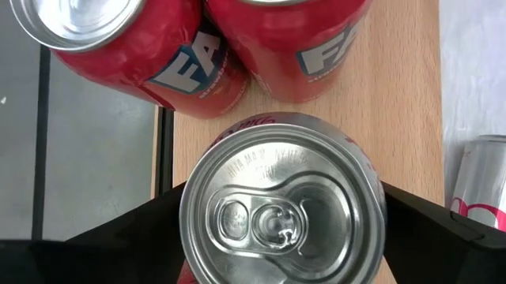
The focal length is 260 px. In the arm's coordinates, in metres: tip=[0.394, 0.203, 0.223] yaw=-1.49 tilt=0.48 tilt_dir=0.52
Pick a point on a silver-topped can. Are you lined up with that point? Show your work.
Silver-topped can: pixel (281, 213)
Where the gripper would land: (278, 188)
Error right in the picture ≈ 0.006 m
Error up in the picture ≈ -0.004 m
Picture right, in the arm's axes = (cos(yaw), sin(yaw)) = (cos(-1.49), sin(-1.49)) = (0.081, -0.997)
Picture up, in the arm's axes = (-sin(yaw), cos(yaw)) = (0.997, 0.081)
Move = error right × picture right + error up × picture up = 0.006 × (0.081, -0.997) + (-0.004) × (0.997, 0.081) = (-0.004, -0.006) m
New position = tip + move = (0.394, 0.203) + (-0.004, -0.006) = (0.390, 0.197) m
Distance to move = √((-0.004)² + (-0.006)²) = 0.007 m
Lined up (within 0.02 m)? 0.007 < 0.02, so yes
